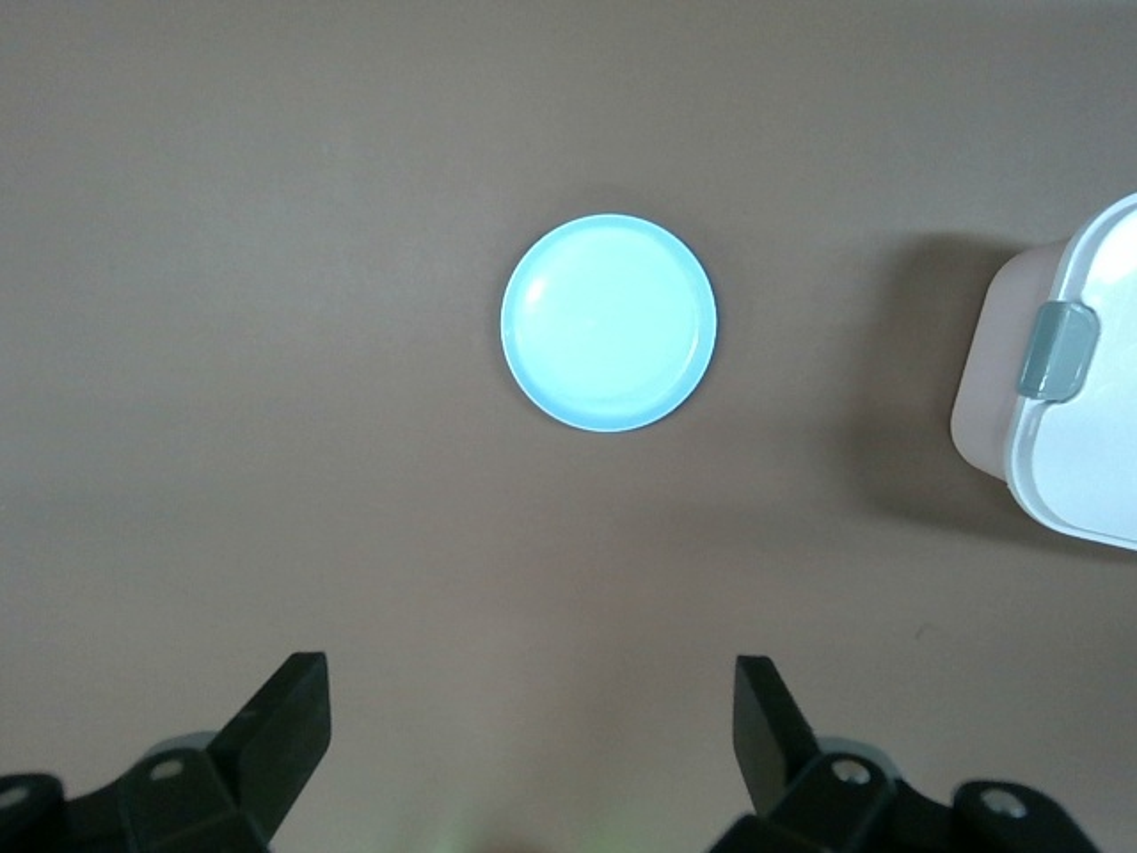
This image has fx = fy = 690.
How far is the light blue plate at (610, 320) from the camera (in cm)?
59.4
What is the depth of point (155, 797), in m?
0.098
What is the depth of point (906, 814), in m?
0.101
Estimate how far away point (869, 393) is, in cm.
61.7
